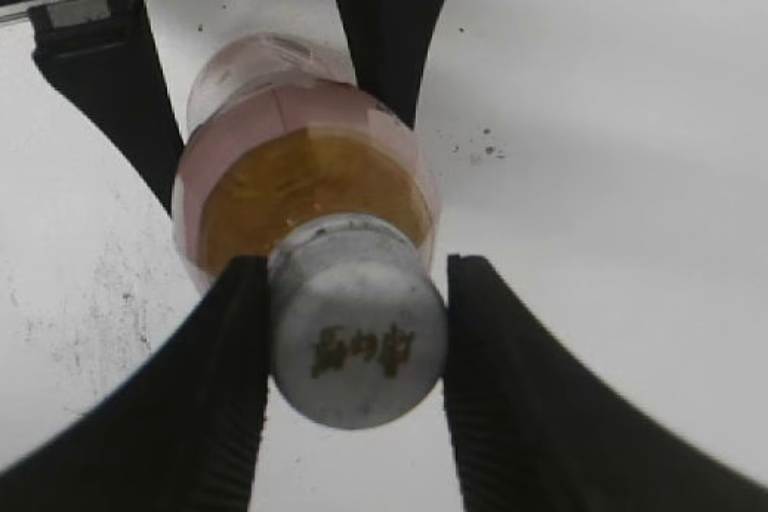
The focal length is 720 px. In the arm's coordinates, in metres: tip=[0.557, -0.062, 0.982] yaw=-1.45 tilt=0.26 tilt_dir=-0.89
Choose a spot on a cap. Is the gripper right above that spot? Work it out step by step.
Cap: at (360, 342)
Where the gripper would land: (360, 313)
Gap right in the image ≈ -0.002 m
Gap up in the image ≈ -0.001 m
Image right, in the arm's axes = (cos(yaw), sin(yaw)) = (cos(-1.45), sin(-1.45)) = (0.121, -0.993)
Image up, in the arm's axes = (-sin(yaw), cos(yaw)) = (0.993, 0.121)
Move = gap right * image right + gap up * image up = -0.002 * (0.121, -0.993) + (-0.001) * (0.993, 0.121) = (-0.001, 0.002) m
Target = tip + move = (0.557, -0.062) + (-0.001, 0.002) = (0.556, -0.060) m
Distance to move = sqrt((-0.001)^2 + 0.002^2) = 0.002 m
Lined up (within 0.02 m)? 0.002 < 0.02, so yes
